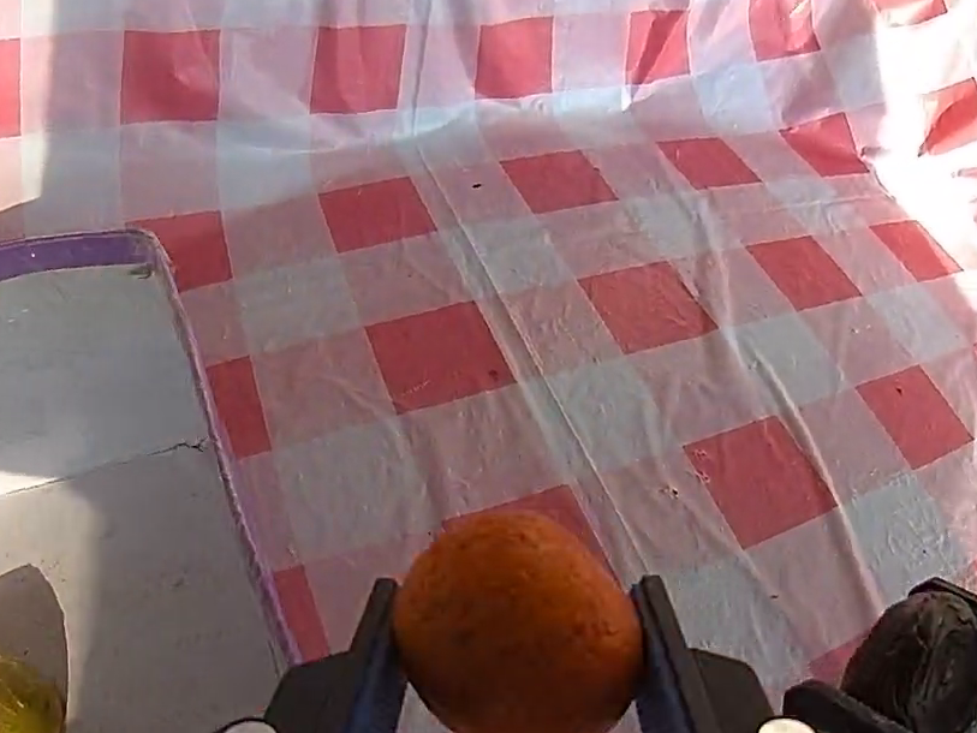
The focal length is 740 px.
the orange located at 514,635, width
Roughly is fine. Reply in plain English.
I'd say 0.04 m.
